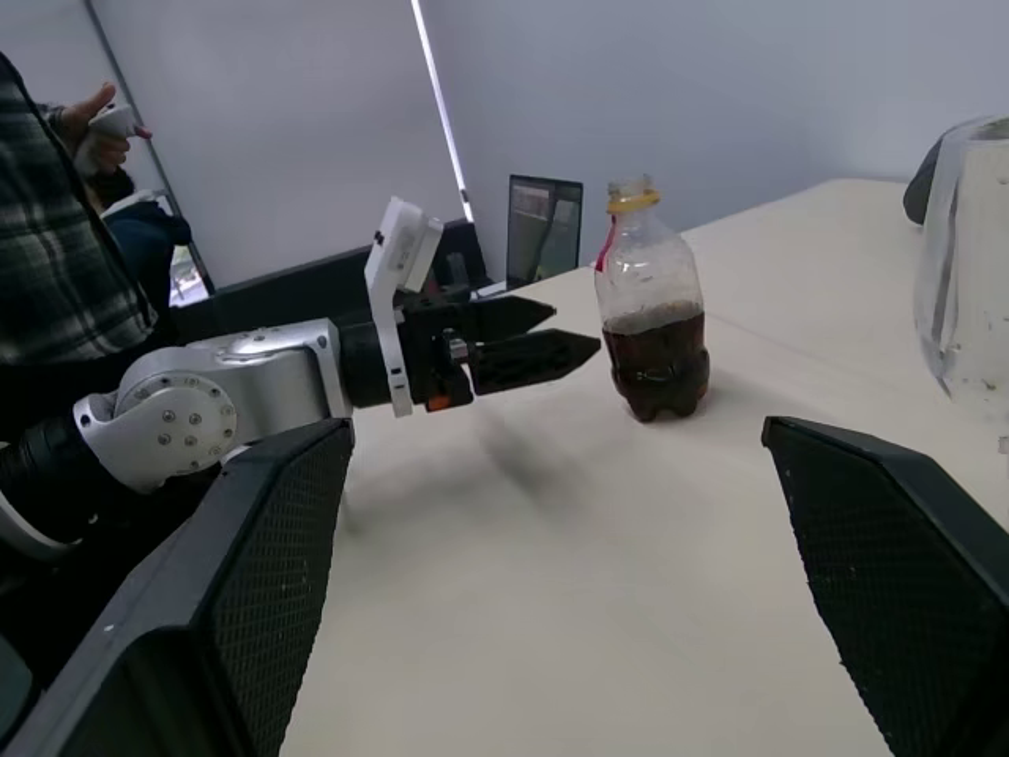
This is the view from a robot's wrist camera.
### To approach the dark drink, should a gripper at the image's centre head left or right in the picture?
Right

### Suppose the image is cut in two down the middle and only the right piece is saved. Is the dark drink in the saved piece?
Yes

